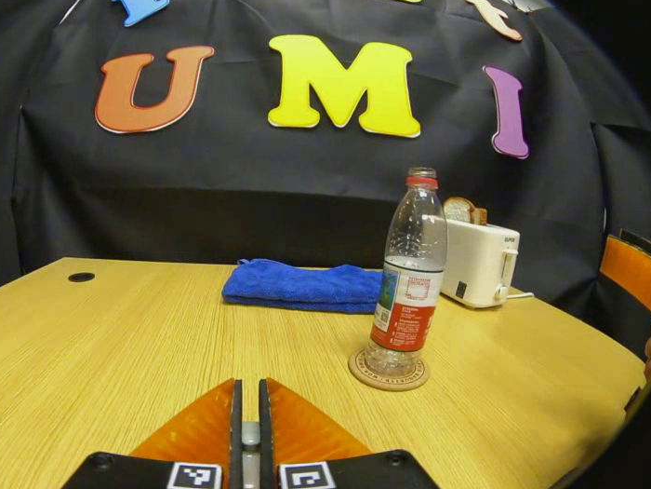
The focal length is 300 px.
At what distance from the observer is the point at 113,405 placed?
0.514ft

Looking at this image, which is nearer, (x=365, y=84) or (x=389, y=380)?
(x=389, y=380)

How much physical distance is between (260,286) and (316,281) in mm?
94

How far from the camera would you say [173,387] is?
0.206 meters

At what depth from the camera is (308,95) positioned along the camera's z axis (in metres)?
0.587

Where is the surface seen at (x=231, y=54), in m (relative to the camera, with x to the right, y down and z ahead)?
(-0.187, -0.529, 0.556)

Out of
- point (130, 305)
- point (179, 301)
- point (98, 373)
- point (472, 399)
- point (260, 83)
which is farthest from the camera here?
point (260, 83)

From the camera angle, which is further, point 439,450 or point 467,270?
point 467,270

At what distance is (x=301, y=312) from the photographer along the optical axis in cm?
42.2

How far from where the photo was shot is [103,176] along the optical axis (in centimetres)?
51.6

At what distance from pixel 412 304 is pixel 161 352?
0.255 meters

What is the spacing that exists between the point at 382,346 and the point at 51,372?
1.055ft

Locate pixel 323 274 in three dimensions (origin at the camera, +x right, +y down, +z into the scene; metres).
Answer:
(-0.003, 0.059, 0.518)

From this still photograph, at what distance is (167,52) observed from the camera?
0.528m

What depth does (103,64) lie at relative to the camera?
1.597 ft

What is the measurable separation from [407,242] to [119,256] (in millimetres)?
627

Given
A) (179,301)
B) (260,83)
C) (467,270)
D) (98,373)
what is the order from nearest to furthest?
1. (98,373)
2. (179,301)
3. (467,270)
4. (260,83)

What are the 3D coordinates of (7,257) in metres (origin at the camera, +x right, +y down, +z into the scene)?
(-0.797, 0.019, 0.428)

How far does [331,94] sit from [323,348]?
58.2 centimetres

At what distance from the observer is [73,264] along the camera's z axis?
48.4 cm

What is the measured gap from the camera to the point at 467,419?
0.203 metres

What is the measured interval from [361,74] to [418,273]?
59.2cm

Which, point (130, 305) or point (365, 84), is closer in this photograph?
point (130, 305)
